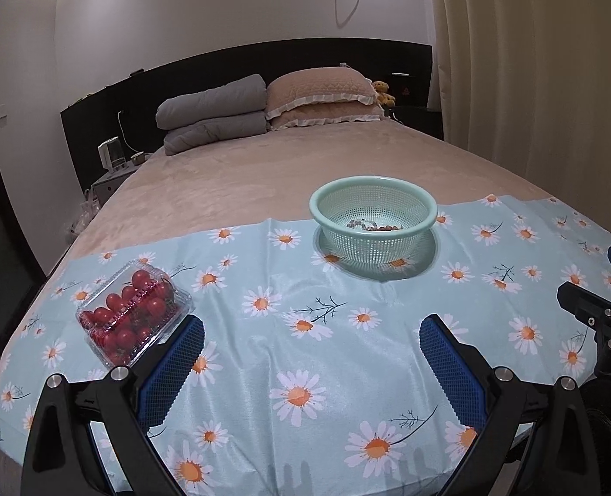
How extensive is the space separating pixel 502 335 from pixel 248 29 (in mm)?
2047

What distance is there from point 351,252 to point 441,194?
13.36 inches

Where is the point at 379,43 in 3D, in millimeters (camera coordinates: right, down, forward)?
(535, -1501, 1501)

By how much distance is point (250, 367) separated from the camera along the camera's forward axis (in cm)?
27.7

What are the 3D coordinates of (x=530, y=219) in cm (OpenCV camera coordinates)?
(48.7, -5.9, 42.9)

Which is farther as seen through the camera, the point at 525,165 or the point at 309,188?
the point at 525,165

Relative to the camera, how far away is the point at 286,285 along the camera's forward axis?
0.39m

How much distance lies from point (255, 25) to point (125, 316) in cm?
193.6

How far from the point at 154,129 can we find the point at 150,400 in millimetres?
1994

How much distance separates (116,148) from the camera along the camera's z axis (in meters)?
1.37

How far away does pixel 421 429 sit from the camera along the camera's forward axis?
0.674 ft

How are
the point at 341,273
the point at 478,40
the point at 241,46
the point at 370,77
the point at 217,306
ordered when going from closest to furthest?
the point at 217,306, the point at 341,273, the point at 478,40, the point at 241,46, the point at 370,77

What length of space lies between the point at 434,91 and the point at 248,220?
1913mm

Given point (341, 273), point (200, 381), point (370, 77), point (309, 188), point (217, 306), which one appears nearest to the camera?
point (200, 381)

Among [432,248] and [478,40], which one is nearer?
[432,248]

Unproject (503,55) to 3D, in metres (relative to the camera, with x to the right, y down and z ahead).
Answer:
(1.042, -1.008, 0.838)

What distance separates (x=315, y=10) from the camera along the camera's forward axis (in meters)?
1.35

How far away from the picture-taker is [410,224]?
46.8 centimetres

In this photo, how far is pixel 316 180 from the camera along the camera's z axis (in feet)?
2.28

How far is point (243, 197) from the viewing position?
0.65 meters

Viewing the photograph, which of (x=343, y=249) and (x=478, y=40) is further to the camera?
(x=478, y=40)

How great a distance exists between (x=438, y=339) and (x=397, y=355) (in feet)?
0.67

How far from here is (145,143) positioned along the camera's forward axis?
1.57 meters
